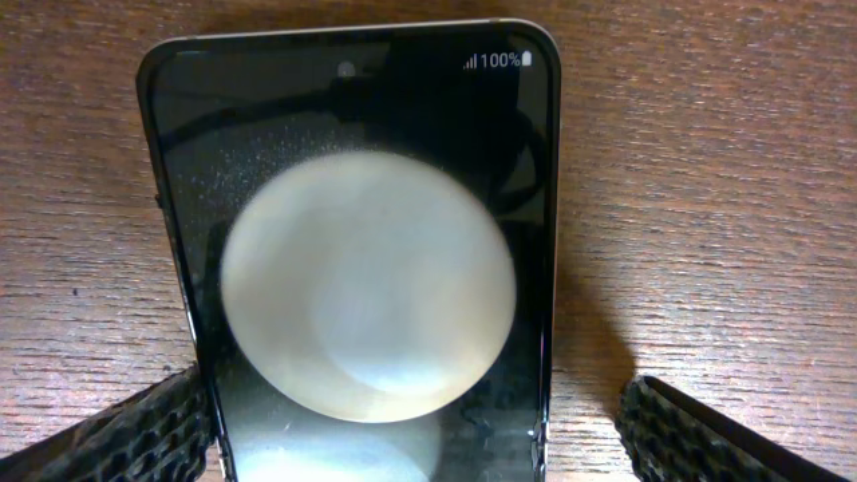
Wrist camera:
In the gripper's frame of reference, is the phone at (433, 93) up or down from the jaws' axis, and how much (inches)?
The gripper should go 2.4 inches up.
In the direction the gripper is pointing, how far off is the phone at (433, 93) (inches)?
0.5 inches or so.
